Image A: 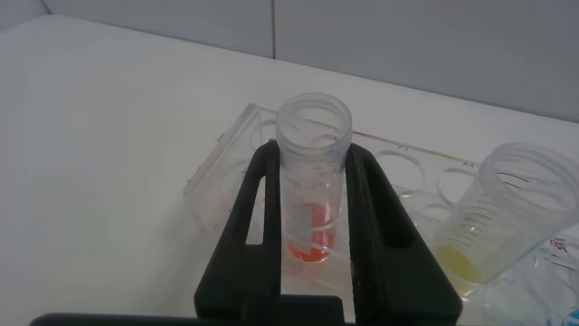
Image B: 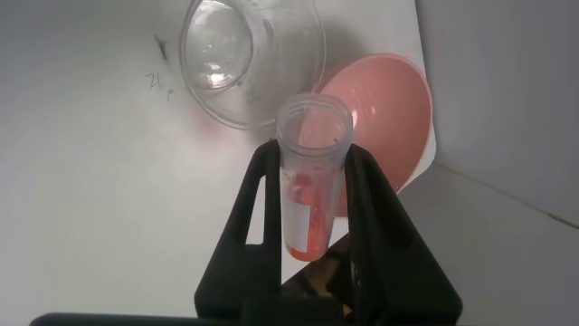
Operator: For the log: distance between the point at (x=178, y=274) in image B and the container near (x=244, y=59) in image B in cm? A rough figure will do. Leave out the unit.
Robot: 22
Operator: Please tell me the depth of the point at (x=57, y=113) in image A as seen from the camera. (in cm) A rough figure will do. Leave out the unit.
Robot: 31
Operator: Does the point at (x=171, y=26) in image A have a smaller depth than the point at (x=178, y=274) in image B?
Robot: Nope
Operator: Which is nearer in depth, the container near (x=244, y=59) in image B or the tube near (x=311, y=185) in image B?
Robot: tube
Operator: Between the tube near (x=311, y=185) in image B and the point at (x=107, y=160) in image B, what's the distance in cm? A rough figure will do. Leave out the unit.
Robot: 19
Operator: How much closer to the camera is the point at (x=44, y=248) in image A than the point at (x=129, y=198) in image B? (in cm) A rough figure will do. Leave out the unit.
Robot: 4
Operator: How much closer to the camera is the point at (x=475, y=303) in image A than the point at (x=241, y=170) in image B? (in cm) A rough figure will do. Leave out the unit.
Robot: 12
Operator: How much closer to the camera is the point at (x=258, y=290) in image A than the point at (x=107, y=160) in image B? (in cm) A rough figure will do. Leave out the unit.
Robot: 16
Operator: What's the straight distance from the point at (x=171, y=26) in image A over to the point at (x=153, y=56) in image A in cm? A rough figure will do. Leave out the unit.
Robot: 6
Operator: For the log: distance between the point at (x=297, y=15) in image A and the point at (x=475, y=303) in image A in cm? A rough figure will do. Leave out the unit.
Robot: 32
